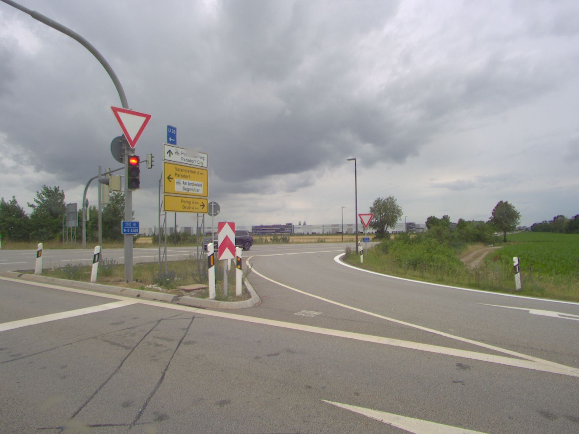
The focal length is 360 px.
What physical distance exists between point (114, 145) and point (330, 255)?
19.5 m

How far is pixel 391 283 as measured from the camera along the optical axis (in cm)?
1167

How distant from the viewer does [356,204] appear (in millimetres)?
26609

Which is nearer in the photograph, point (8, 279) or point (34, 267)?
point (8, 279)

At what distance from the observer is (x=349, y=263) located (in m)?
21.1

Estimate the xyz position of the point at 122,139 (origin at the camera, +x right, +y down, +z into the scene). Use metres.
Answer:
(-4.78, -2.12, 10.06)

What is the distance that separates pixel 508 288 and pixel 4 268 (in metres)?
17.2

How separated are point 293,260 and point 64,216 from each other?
3069 centimetres

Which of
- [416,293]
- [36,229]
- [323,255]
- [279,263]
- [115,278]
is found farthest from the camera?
[36,229]

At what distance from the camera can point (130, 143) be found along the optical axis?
9.73 meters

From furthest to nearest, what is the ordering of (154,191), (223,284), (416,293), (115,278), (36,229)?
(36,229) > (154,191) > (115,278) > (416,293) > (223,284)

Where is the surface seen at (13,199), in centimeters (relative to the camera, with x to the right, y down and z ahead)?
(-3049, -192, 3843)

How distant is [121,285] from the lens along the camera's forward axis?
9000 millimetres

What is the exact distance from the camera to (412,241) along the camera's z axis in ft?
87.3

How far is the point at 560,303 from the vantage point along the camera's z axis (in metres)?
8.45

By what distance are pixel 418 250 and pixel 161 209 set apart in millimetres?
13619

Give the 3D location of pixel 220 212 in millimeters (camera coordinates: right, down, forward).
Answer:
(-3622, -249, 18433)

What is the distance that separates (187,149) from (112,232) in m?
31.0

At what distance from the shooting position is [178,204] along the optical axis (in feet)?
41.6

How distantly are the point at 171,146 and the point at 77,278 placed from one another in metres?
5.16

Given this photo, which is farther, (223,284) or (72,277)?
(72,277)

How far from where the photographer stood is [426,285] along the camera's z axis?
11.8 m

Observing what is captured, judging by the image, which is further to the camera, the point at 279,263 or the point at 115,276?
the point at 279,263
